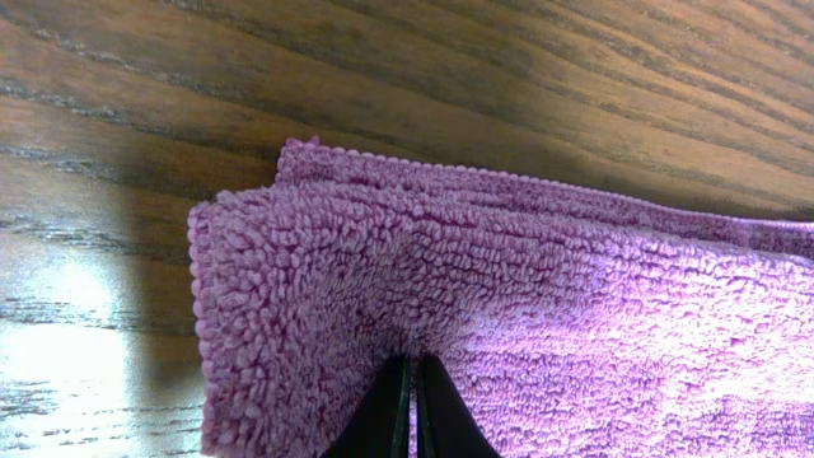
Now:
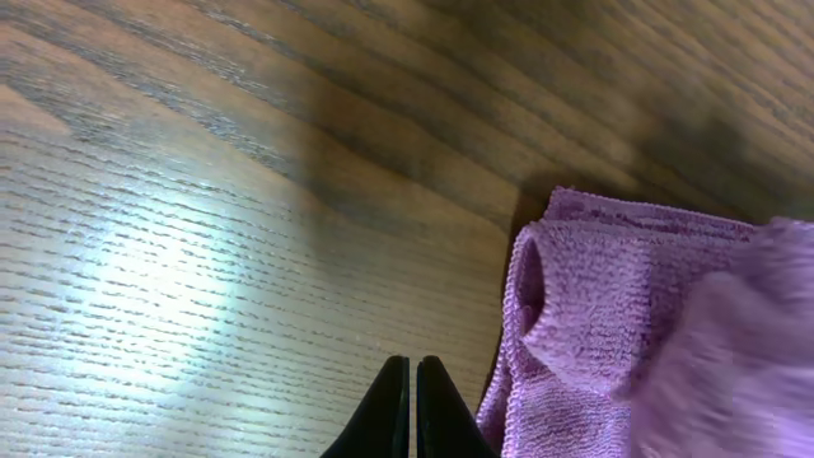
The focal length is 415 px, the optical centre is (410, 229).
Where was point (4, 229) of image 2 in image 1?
out of view
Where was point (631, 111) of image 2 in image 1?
[425, 108]
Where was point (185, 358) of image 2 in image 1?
out of view
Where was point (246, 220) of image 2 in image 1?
out of view
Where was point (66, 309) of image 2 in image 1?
out of view
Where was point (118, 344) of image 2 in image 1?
out of view
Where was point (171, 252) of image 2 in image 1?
out of view
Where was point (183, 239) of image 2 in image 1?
out of view
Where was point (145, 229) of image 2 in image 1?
out of view
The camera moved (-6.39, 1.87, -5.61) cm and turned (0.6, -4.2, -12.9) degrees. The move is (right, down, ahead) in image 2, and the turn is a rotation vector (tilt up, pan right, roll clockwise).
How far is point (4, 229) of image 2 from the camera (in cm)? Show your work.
Match in image 1: out of view, so can't triangulate
Depth ≈ 11.3 cm
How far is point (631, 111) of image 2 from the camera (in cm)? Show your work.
Match in image 1: (425, 108)
Lens distortion: small
Without the rotation = (425, 108) rotated by (-0.6, 4.2, 12.9) degrees = (482, 122)
Parallax in x = 482 - 631 = -149 px
Pixels from centre = 482 - 410 = 72 px
Depth = (focal length * move right - pixels from centre * move ahead) / parallax = (415 * (-6.39) - 72 * (-5.61)) / (-149) = (-2651.85 - (-403.92)) / (-149) = -2247.93 / (-149) = 15.1 cm
